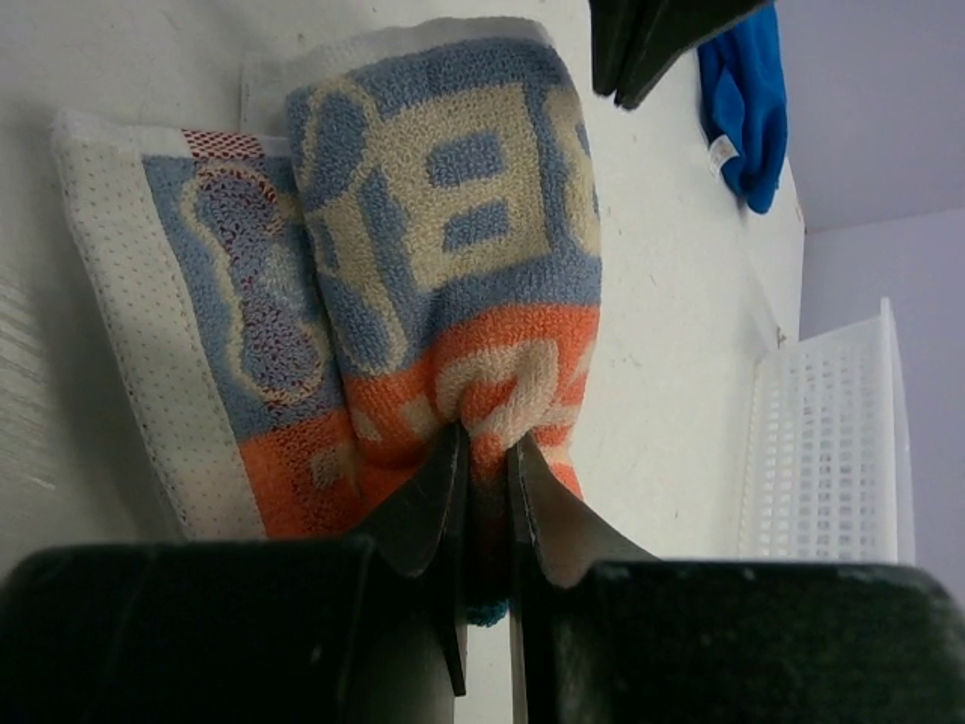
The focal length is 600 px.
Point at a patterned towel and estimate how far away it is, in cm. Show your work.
Position in the image: (383, 285)
Edge pixels: (128, 383), (599, 293)
Apparent span = sqrt((599 - 128)^2 + (383 - 293)^2) = 480 px
True span ≈ 9.8 cm
Depth = focal length * true span / apparent span = 600 * 9.8 / 480 = 12.2 cm
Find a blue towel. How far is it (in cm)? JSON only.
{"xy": [742, 74], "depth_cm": 43.2}
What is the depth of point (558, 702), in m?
0.05
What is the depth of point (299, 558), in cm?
3.3
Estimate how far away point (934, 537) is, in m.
0.58
